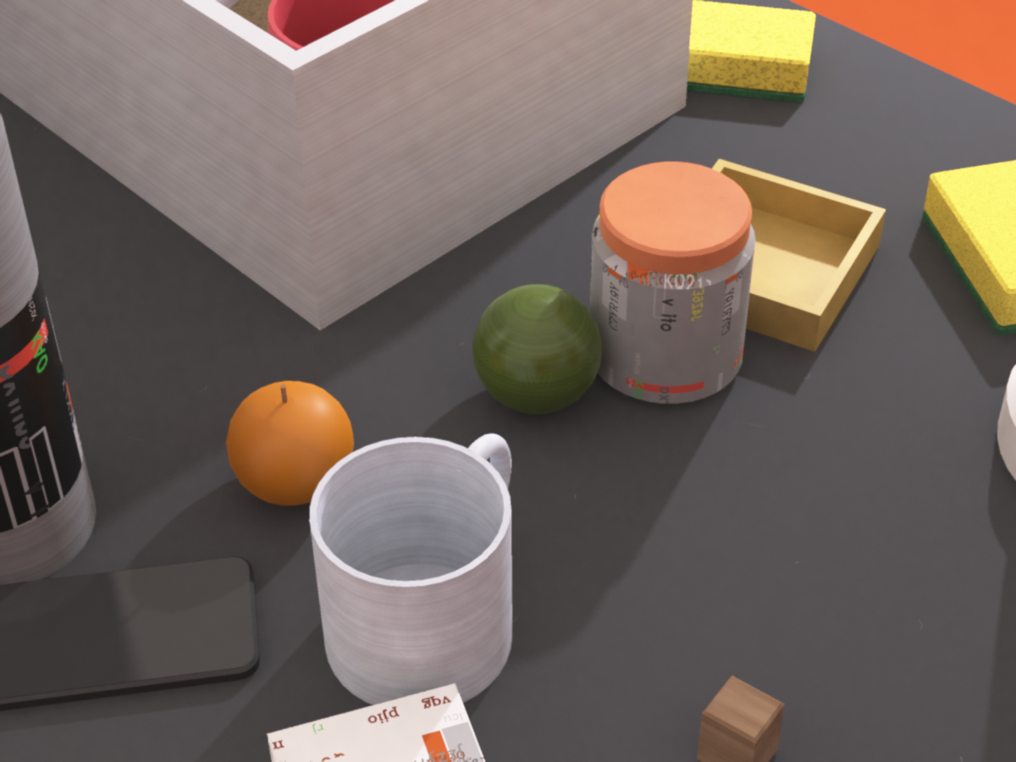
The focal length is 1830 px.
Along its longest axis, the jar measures 12 cm.
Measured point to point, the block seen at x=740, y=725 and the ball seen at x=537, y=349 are 23 cm apart.
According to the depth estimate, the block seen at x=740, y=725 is 77 cm from the camera.
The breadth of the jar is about 8 cm.
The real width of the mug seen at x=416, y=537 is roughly 8 cm.
